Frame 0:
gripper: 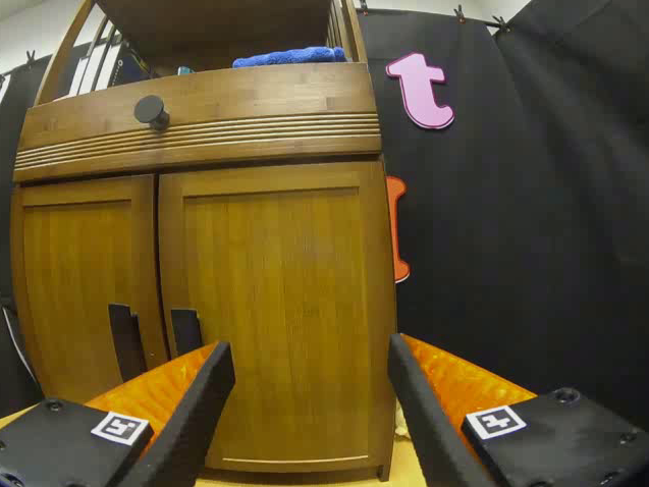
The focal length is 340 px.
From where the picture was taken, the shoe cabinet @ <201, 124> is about 38cm away.
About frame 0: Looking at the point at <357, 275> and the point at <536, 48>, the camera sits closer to the point at <357, 275>.
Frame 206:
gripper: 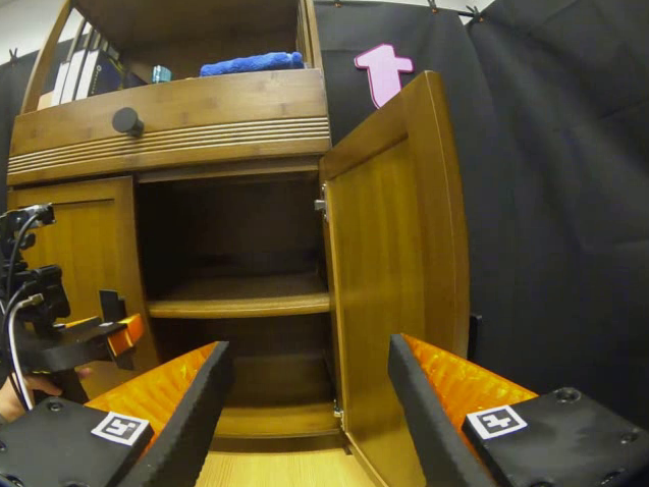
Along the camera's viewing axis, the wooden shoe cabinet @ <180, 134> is 21cm out.
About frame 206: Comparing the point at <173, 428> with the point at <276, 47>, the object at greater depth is the point at <276, 47>.
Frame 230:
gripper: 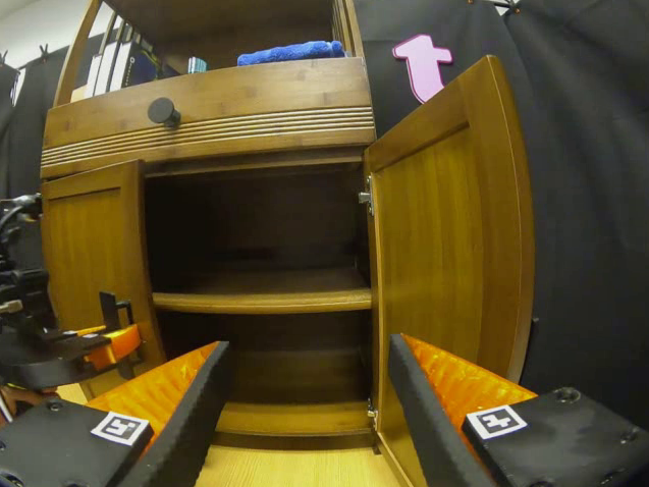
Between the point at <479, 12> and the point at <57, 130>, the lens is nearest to the point at <57, 130>.
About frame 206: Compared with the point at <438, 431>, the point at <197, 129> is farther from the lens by 15cm.
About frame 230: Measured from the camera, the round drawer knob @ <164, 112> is 20cm away.
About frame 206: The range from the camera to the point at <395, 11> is 50cm.
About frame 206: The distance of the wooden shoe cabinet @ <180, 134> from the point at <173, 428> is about 22cm.
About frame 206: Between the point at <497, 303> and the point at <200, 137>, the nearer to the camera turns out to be the point at <200, 137>.
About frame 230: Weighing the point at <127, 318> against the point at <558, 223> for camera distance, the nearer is the point at <127, 318>.
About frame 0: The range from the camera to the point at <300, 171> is 39cm.
